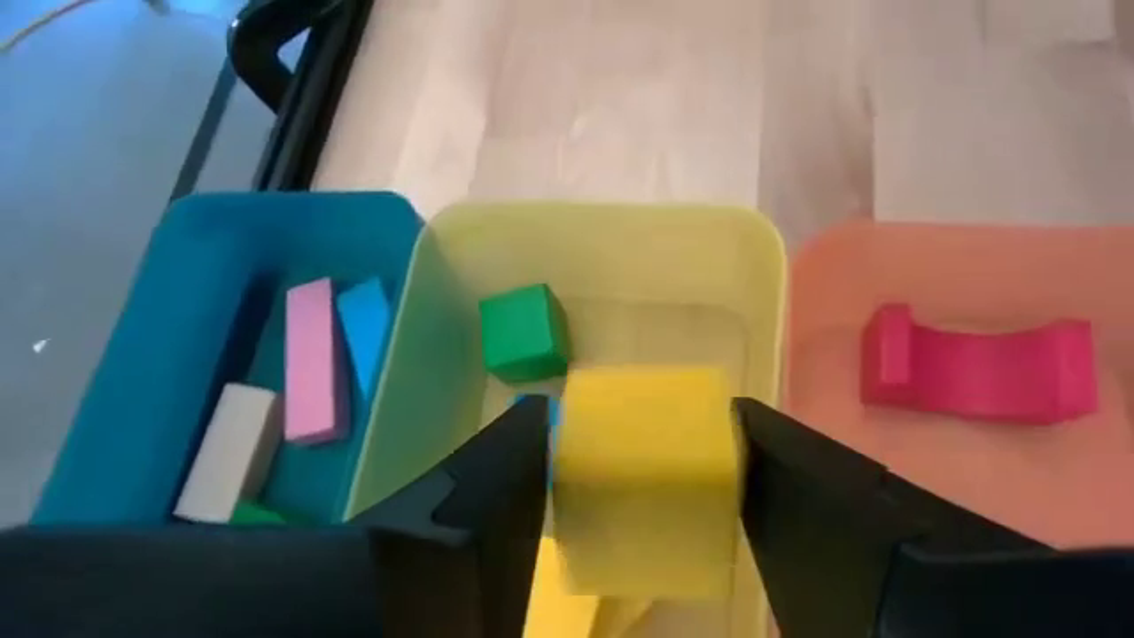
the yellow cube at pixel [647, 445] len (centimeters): 4.0
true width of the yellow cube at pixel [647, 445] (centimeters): 2.8
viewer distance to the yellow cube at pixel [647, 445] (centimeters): 9.0
